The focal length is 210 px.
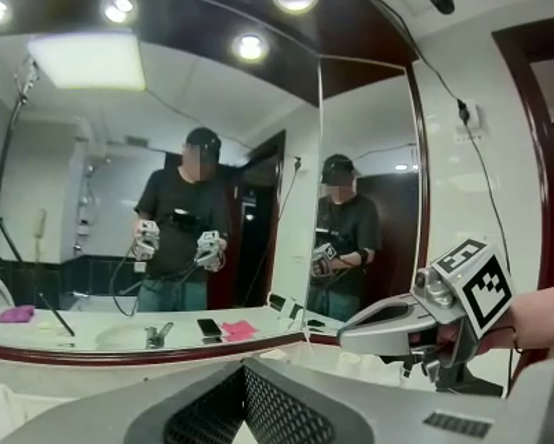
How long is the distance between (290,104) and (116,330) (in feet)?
5.17

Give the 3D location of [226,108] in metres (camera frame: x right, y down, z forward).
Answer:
(-0.336, -0.833, 1.407)

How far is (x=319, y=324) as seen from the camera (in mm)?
1014

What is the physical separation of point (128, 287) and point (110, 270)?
28.6 centimetres

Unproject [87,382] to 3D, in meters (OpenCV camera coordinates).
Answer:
(-0.402, 0.342, 0.248)

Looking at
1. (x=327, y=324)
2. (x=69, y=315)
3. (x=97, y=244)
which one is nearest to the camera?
(x=69, y=315)

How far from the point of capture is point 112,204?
181.7 cm

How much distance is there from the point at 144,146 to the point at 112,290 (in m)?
1.65

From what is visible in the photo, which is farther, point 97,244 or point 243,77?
point 97,244

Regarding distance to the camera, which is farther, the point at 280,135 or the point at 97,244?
the point at 97,244

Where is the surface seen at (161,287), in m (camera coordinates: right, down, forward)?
(-0.595, 0.333, 0.932)

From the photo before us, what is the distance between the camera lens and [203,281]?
1.06 m

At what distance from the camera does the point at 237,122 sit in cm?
157.9

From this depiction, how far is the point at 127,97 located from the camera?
118.1 centimetres

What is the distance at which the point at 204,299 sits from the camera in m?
1.07

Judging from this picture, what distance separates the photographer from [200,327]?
0.78m

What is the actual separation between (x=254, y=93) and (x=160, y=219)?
0.99 meters

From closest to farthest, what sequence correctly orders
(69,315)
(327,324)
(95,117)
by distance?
(69,315), (327,324), (95,117)

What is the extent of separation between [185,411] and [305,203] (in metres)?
1.11

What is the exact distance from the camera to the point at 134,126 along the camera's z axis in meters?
1.56

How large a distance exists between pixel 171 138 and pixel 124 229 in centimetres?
111.2

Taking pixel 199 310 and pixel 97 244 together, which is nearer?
pixel 199 310

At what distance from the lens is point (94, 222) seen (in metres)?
1.69
